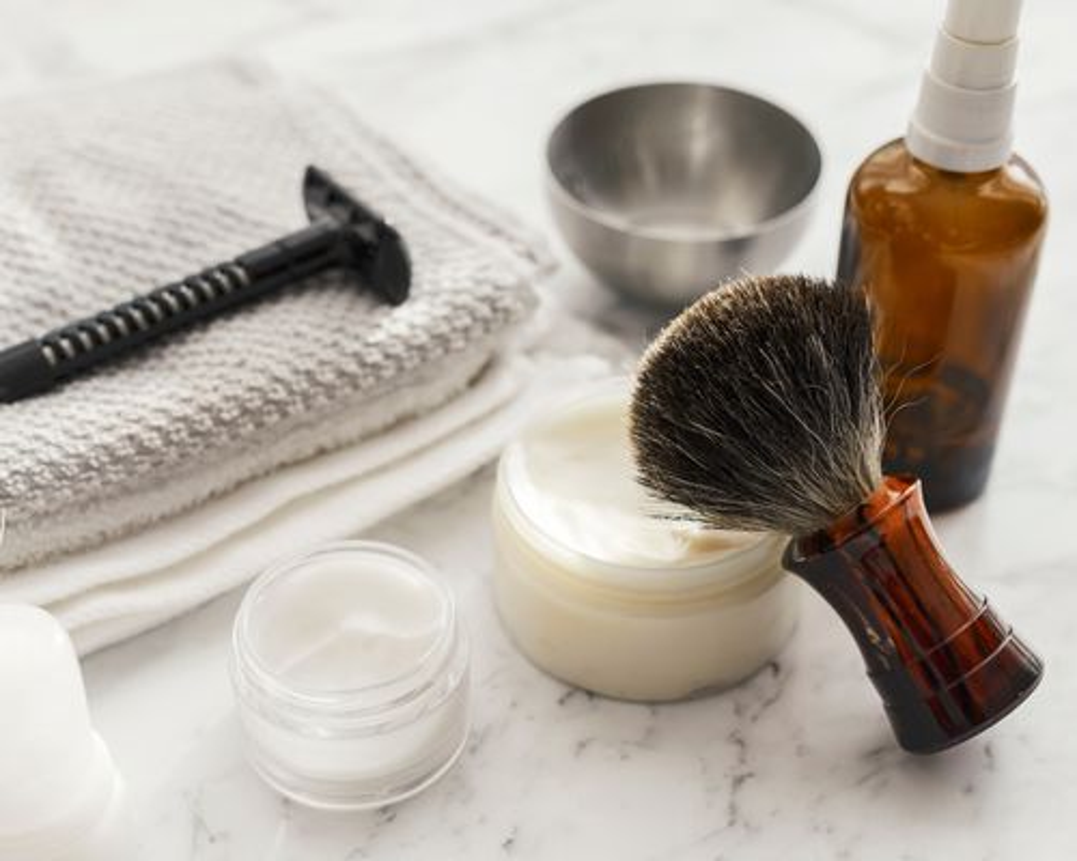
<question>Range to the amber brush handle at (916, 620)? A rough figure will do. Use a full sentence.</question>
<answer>The range from the camera to the amber brush handle at (916, 620) is 52 cm.</answer>
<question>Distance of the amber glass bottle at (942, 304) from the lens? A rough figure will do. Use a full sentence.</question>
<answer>From where the picture was taken, the amber glass bottle at (942, 304) is about 58 cm away.</answer>
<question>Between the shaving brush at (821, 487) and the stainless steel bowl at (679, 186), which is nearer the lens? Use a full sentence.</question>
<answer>Of the stainless steel bowl at (679, 186) and the shaving brush at (821, 487), the camera is closer to the shaving brush.</answer>
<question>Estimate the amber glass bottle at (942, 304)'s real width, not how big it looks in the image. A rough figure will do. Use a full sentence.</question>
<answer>The breadth of the amber glass bottle at (942, 304) is about 4 cm.</answer>
